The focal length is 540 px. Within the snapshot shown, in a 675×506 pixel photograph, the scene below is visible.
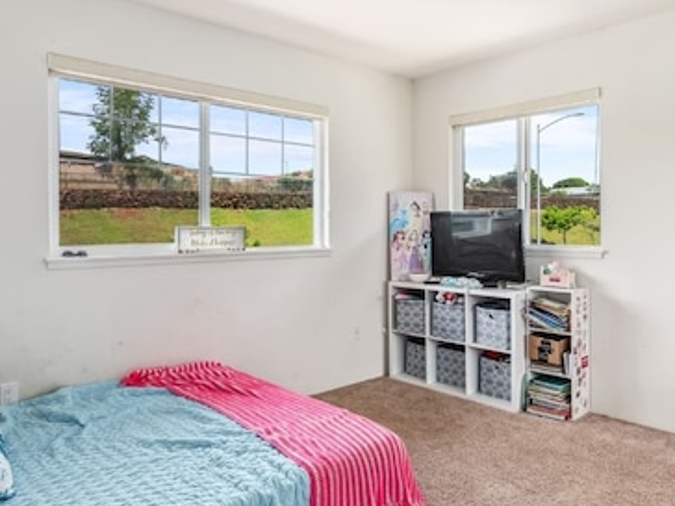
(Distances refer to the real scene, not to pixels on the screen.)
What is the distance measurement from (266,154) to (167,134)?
712mm

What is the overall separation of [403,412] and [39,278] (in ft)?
7.40

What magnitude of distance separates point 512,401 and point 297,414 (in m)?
1.71

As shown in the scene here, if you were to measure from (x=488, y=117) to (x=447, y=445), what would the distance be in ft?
7.70

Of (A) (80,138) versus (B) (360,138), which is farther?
(B) (360,138)

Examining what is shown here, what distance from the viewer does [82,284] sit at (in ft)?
9.53

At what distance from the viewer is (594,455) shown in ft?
9.32

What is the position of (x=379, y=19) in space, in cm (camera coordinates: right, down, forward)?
(26, -142, 319)

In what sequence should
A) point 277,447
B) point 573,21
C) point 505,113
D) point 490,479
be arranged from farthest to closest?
point 505,113, point 573,21, point 490,479, point 277,447

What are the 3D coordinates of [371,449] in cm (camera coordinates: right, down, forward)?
(14, 76, 213)

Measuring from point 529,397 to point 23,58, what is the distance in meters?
3.50

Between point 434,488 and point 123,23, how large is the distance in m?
2.91

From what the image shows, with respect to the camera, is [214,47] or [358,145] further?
[358,145]

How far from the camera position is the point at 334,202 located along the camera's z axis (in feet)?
13.1

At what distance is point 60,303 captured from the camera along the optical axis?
284 centimetres

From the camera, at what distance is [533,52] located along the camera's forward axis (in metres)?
3.67

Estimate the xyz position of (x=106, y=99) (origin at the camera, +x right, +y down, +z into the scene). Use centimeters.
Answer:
(-129, -87, 304)

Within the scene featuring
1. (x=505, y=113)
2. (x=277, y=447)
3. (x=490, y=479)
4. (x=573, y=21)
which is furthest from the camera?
(x=505, y=113)

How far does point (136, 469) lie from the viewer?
1.96m

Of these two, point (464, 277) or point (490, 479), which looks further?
point (464, 277)

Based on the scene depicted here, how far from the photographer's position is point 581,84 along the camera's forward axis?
11.2 ft

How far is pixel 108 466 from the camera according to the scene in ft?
6.57

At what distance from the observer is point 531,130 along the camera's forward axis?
12.5 feet
